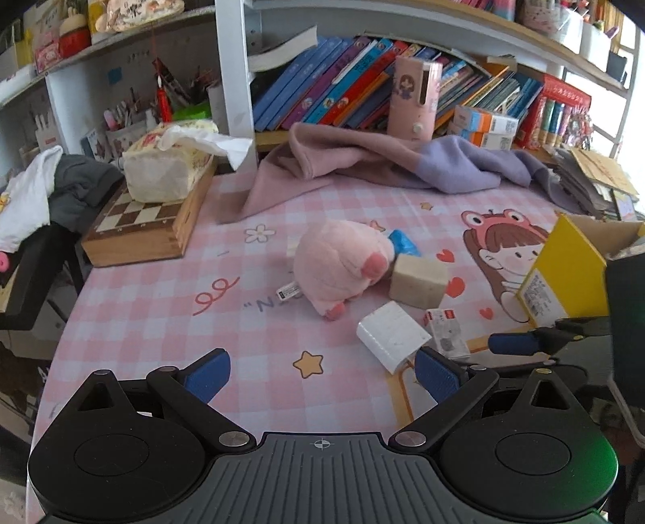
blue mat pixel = not in the image
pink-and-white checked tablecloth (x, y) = x=169, y=306
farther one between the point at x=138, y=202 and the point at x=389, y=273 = point at x=138, y=202
